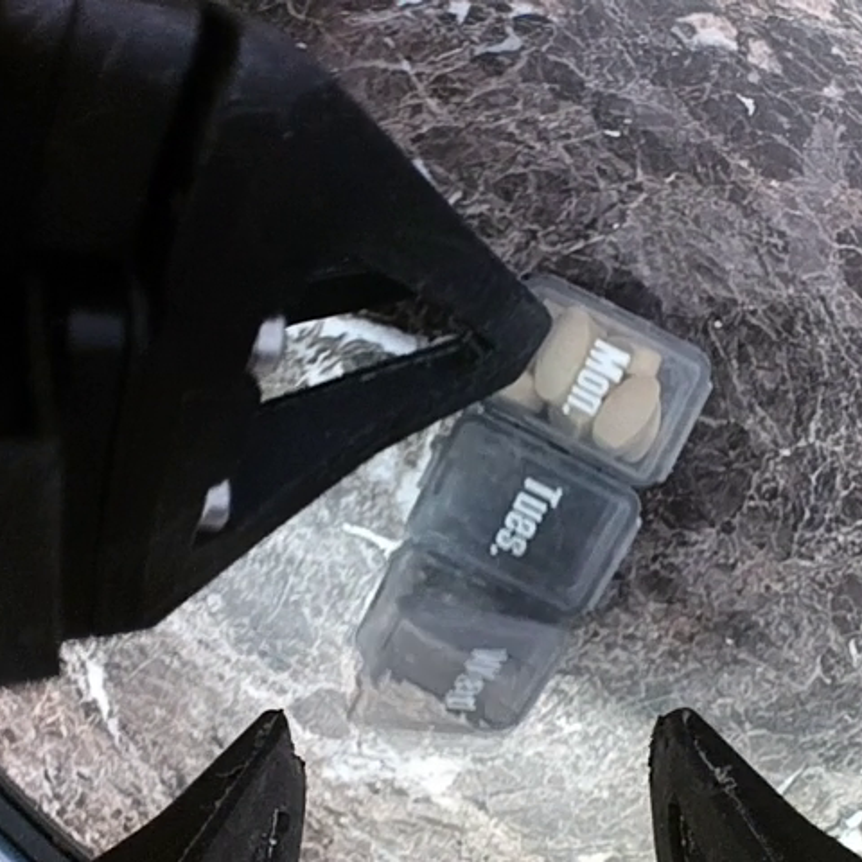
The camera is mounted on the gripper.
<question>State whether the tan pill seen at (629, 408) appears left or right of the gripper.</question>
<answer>Pretty sure it's right.</answer>
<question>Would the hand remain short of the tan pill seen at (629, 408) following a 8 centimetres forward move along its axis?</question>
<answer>no</answer>
